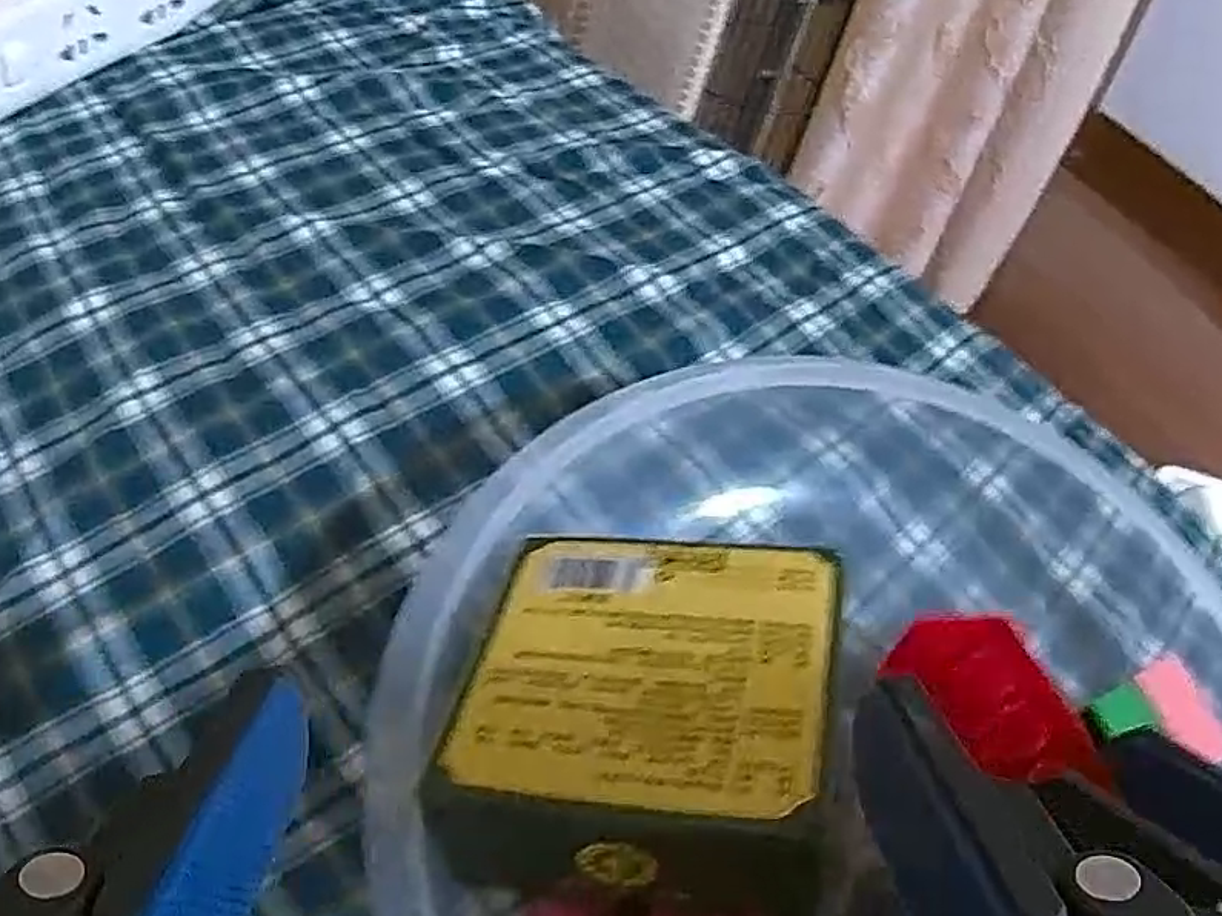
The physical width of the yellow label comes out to 2.3 inches.
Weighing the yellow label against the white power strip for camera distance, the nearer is the yellow label.
